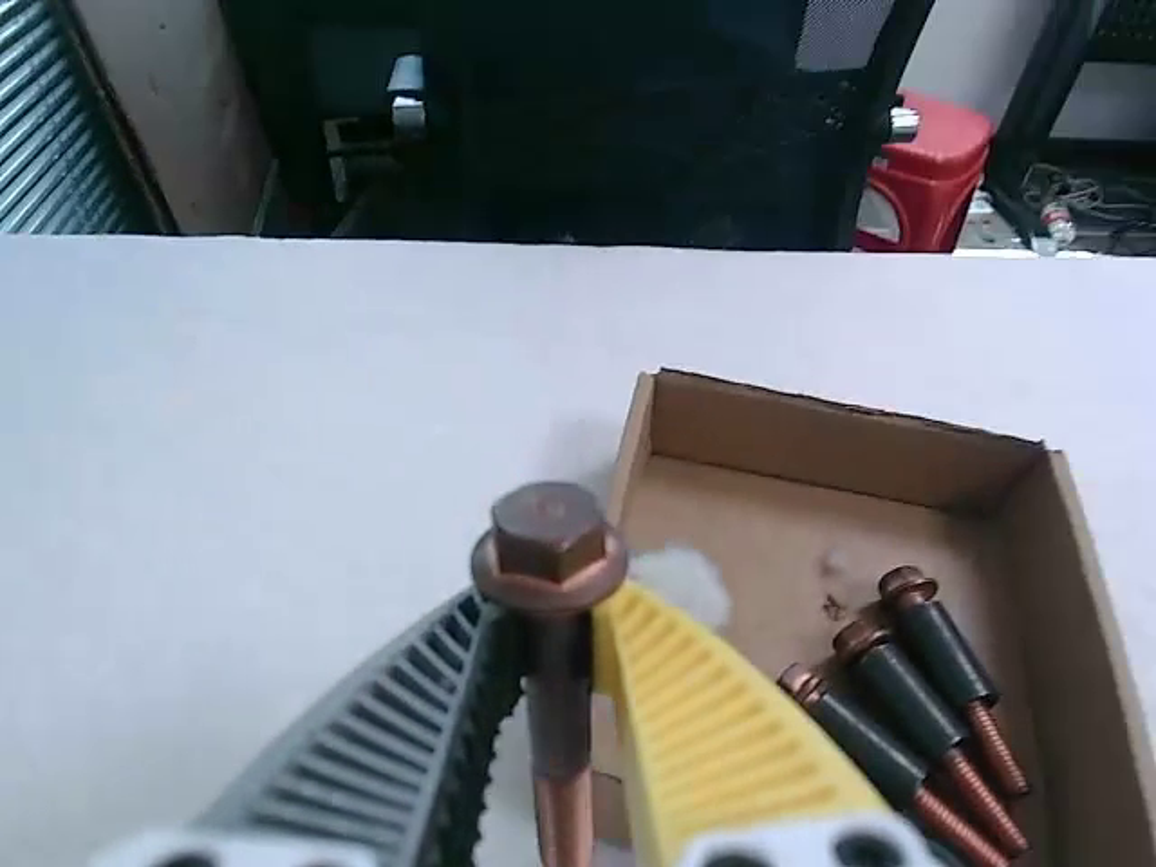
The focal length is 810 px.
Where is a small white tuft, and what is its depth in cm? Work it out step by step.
Location: (680, 573)
Opposite edges: (646, 552), (730, 606)
Size in the image = sqrt((730 - 646)^2 + (606 - 552)^2) = 100 px
Actual size ≈ 3.8 cm
Distance = focal length * actual size / size in the image = 810 * 3.8 / 100 = 30.8 cm
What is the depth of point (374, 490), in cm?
33.1
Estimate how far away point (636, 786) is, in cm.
9.0
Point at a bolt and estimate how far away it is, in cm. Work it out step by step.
Location: (952, 667)
Opposite edges: (942, 691), (983, 668)
Size in the image = sqrt((983 - 942)^2 + (691 - 668)^2) = 47 px
Actual size ≈ 1.5 cm
Distance = focal length * actual size / size in the image = 810 * 1.5 / 47 = 25.9 cm
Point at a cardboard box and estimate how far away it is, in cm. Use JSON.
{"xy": [808, 495], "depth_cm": 35.0}
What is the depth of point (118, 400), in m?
0.35
